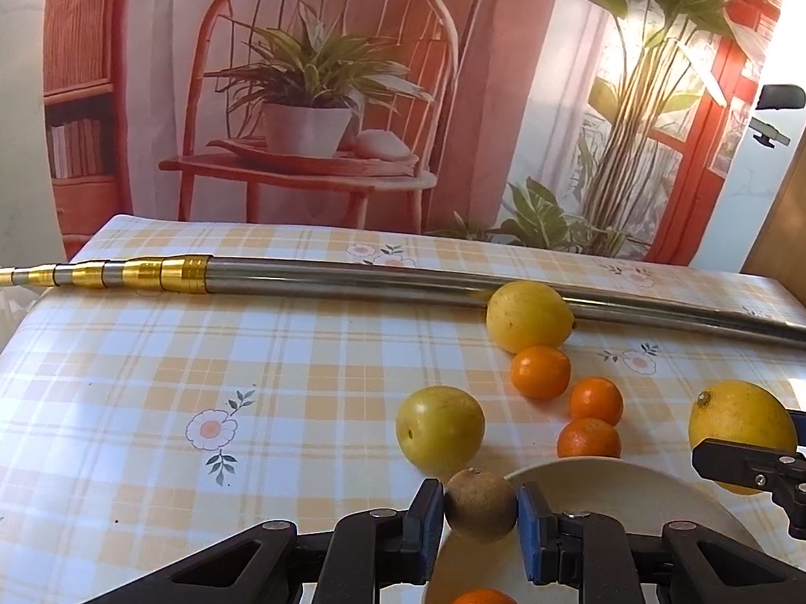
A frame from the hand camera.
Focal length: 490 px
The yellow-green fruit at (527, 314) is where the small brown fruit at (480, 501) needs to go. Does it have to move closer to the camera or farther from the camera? Farther.
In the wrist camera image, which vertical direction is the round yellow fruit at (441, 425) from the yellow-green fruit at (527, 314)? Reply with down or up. Down.
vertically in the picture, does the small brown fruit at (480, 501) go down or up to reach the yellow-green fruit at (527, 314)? Up.
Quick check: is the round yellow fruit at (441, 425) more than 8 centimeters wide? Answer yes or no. No.
